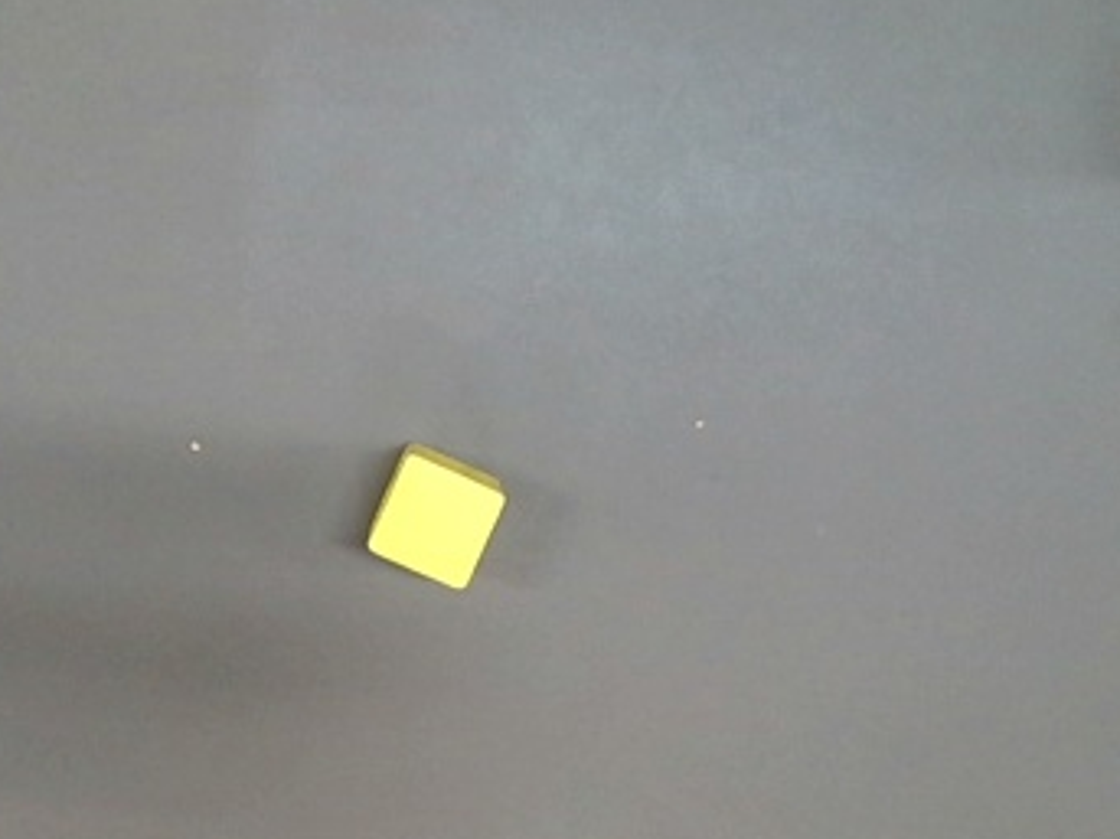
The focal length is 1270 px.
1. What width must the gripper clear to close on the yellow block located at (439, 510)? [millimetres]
It measures about 50 millimetres.
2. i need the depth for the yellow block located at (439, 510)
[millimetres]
I'd say 570 millimetres.
